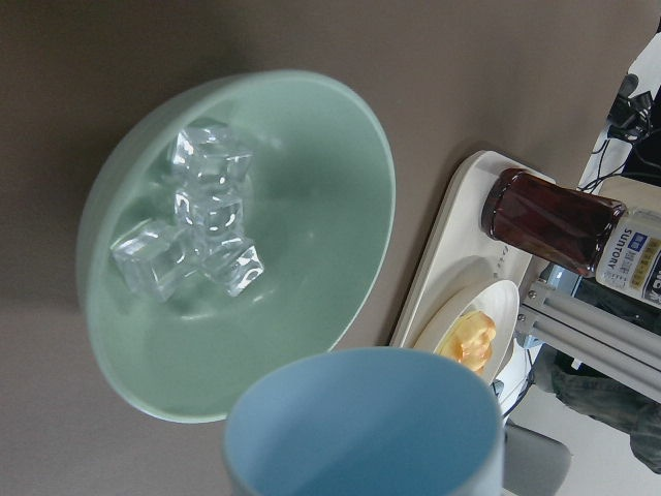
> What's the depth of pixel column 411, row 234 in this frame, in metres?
0.353 m
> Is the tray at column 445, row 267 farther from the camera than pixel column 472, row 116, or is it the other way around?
the tray at column 445, row 267
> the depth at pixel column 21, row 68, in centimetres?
14.6 cm
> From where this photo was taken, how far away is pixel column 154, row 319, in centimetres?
20.6 cm
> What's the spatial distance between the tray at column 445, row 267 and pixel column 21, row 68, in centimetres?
33.3 cm
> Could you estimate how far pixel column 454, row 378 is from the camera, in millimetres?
154 mm
